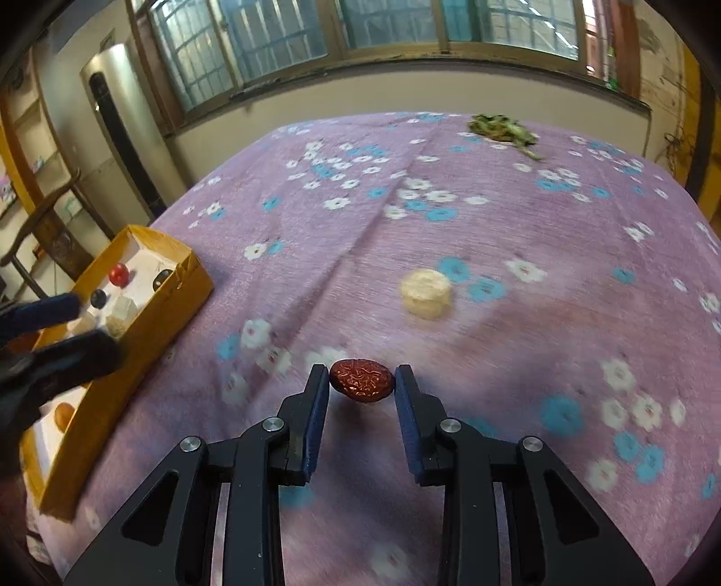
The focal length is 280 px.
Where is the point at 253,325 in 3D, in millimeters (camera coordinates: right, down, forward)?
(-64, 15, 161)

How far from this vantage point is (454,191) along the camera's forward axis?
9.29 inches

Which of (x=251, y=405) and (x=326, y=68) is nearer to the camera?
(x=251, y=405)

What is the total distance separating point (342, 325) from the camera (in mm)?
162

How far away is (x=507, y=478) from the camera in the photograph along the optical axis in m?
0.062

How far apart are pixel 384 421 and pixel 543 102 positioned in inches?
46.61

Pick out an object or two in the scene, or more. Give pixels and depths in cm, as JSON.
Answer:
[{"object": "desk", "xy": [450, 216], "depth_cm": 21.1}]

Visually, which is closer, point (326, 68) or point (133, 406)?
point (133, 406)

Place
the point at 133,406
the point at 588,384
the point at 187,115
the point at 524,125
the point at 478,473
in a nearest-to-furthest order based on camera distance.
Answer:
1. the point at 478,473
2. the point at 588,384
3. the point at 133,406
4. the point at 524,125
5. the point at 187,115

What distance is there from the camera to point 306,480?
0.065m

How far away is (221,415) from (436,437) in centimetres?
12.4

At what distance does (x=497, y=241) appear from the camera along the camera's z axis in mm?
183

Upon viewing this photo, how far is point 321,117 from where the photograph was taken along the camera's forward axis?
1.073 meters

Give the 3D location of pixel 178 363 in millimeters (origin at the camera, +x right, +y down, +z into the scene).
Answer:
(-134, 47, 171)

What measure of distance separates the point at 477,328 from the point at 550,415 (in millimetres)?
63

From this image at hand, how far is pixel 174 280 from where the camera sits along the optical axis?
17.5 cm

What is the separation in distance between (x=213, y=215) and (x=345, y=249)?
0.224 meters

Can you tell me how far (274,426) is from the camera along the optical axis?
7.6 centimetres
